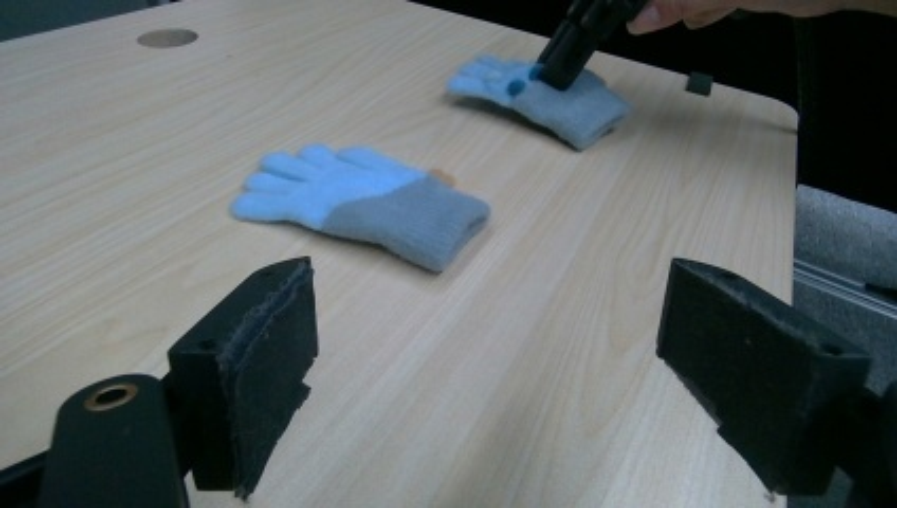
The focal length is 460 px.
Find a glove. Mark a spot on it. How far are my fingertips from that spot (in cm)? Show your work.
Where the fingertips would meet: pixel (487, 284), depth ≈ 11.4 cm
Glove: pixel (580, 111), depth ≈ 31.8 cm
Forward = object depth − fingertip depth = 31.8 − 11.4 = 20.4 cm
Right of the fingertips ≈ 8.2 cm
Down from the fingertips ≈ -10.7 cm
Straight-line distance = √(forward² + right² + down²) = √(20.4² + 8.2² + (-10.7)²) = 24.5 cm
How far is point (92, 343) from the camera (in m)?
0.183
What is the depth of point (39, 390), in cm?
16.8
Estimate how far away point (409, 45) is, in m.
0.437
